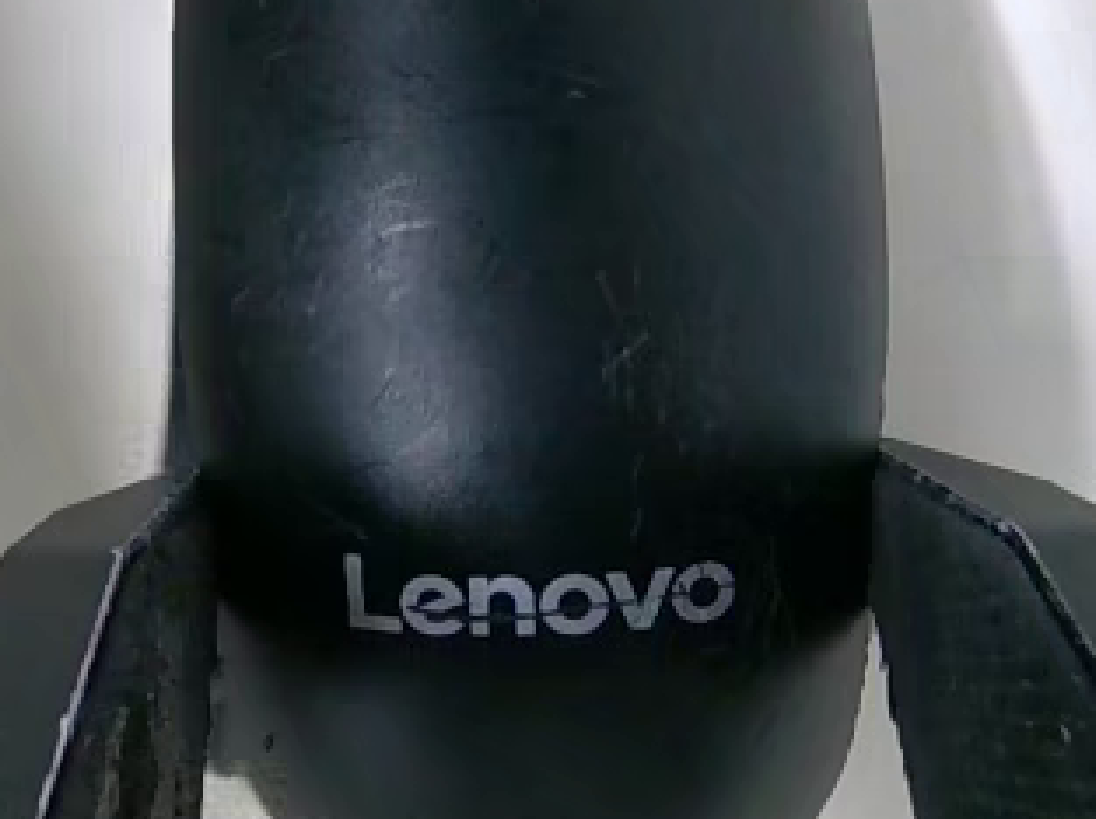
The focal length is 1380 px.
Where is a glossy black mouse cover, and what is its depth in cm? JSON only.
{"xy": [533, 267], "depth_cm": 8.8}
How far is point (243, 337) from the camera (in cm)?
9.4
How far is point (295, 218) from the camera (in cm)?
9.3
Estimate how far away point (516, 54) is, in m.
0.091
